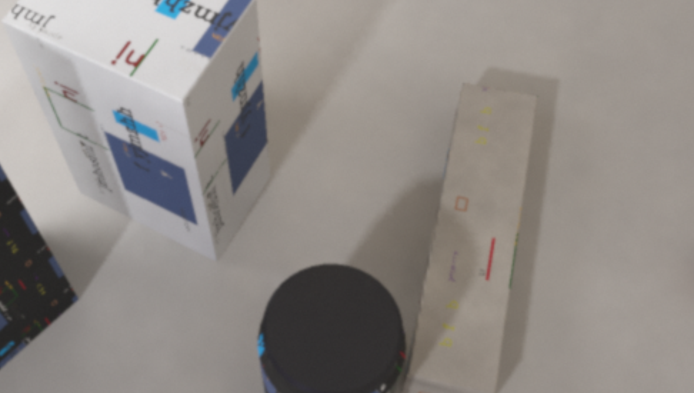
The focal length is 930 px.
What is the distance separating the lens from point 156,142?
454mm

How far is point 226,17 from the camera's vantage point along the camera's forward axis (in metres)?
0.428

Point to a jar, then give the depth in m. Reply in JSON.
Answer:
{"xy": [330, 359], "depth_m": 0.412}

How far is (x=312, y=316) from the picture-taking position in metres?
0.421

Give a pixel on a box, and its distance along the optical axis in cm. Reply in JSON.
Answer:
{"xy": [471, 252], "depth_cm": 52.5}

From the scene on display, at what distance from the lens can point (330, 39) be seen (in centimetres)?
63.9

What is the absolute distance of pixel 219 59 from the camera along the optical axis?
0.424m

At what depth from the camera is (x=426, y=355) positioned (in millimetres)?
496

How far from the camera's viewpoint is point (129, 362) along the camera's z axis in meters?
0.526

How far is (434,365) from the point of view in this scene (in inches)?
19.45
